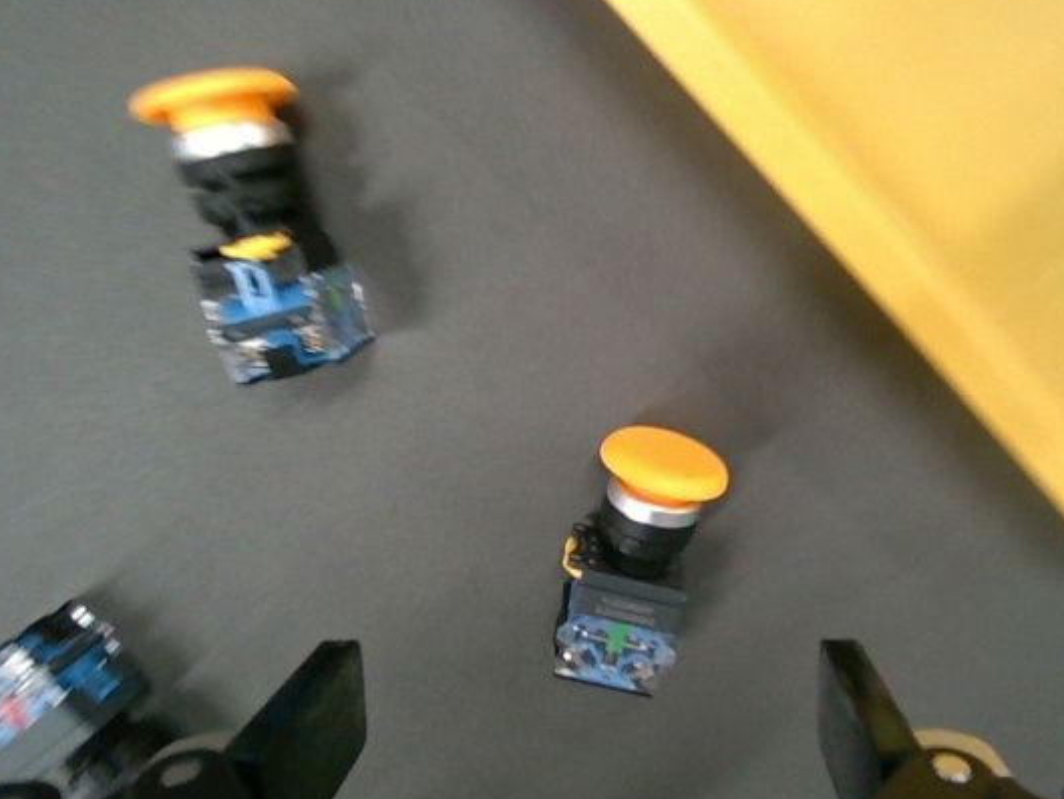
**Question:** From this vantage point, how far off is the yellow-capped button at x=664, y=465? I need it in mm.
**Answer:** ~226 millimeters.

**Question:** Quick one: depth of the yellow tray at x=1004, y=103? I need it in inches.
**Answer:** ~9 inches.

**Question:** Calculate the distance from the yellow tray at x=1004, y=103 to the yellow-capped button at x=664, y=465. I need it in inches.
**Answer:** ~6 inches.

